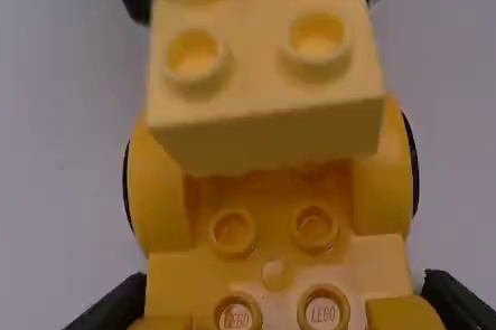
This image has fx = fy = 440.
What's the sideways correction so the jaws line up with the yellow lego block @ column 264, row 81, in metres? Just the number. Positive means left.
+0.004
